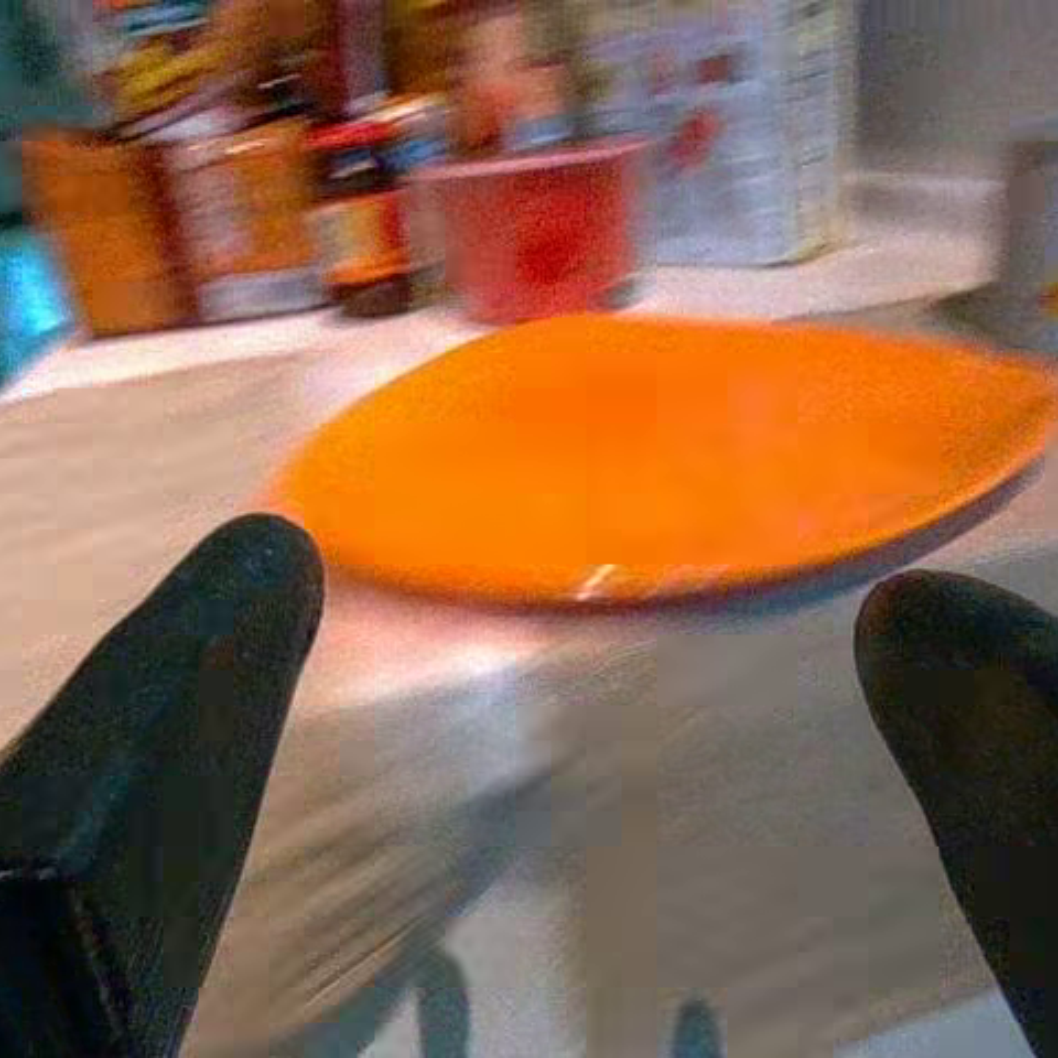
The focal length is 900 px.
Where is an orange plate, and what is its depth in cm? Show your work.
Location: (611, 494)
Opposite edges: (302, 450), (1013, 472)
Size in pixels = sqrt((1013 - 302)**2 + (472 - 450)**2) = 711 px
Real size ~ 20.1 cm
Depth = focal length * real size / size in pixels = 900 * 20.1 / 711 = 25.4 cm
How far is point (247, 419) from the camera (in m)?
0.354
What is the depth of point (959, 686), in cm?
8.3
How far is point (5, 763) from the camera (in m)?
0.061
